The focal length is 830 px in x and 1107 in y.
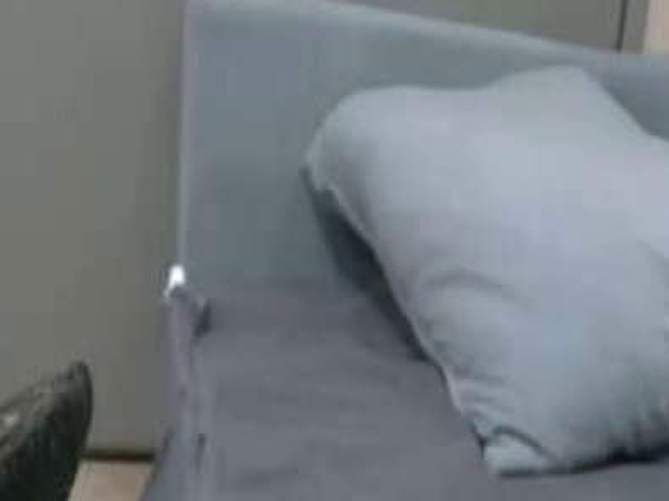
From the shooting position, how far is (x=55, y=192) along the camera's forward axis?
1299 mm

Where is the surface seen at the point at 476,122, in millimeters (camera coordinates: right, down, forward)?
(159, -105, 931)

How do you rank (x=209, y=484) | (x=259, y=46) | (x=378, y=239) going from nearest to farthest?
1. (x=209, y=484)
2. (x=378, y=239)
3. (x=259, y=46)

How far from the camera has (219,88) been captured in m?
1.211

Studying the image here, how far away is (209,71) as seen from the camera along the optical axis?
1211 millimetres

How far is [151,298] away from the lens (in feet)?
4.443

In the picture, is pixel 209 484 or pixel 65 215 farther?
pixel 65 215

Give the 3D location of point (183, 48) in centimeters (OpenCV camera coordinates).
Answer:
(-21.5, -21.6, 124.5)

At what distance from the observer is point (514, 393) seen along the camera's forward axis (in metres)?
0.634

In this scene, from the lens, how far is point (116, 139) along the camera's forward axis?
130.5 centimetres

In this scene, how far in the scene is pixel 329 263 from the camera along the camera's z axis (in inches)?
48.06

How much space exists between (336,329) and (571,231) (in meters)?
0.268

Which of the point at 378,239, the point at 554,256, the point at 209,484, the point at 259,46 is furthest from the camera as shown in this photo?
the point at 259,46

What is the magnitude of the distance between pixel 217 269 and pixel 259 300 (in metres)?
0.298

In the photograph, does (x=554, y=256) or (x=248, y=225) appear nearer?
(x=554, y=256)

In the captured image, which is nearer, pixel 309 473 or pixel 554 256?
pixel 309 473

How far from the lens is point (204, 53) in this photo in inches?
47.79

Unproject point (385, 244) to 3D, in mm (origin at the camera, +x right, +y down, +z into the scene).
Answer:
(54, -3, 866)

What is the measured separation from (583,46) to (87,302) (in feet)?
2.906

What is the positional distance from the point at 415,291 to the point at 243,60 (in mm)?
528

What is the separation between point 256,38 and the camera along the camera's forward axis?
1.209 meters

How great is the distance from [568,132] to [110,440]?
33.14 inches

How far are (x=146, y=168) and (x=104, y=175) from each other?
0.208ft
